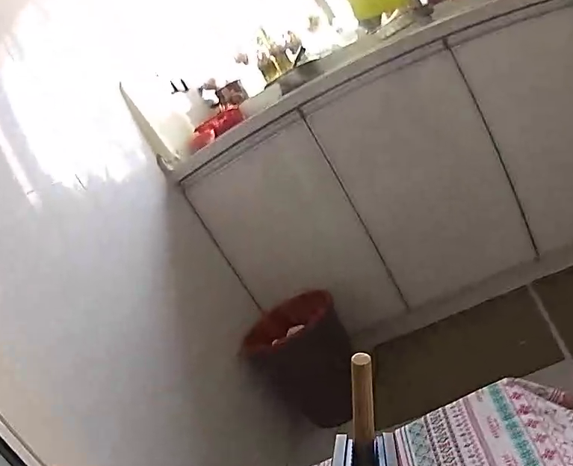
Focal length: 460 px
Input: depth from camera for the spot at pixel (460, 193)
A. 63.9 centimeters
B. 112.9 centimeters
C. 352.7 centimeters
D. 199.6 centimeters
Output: B. 112.9 centimeters
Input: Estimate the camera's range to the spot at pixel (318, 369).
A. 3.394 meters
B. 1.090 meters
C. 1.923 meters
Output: B. 1.090 meters
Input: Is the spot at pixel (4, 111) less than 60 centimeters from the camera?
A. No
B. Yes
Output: A. No
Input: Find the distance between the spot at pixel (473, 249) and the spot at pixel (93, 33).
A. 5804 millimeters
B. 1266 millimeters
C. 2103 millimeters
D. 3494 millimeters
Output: B. 1266 millimeters
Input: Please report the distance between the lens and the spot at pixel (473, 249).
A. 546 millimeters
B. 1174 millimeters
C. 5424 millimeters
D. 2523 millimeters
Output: B. 1174 millimeters
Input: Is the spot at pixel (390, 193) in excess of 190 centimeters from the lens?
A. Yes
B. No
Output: B. No
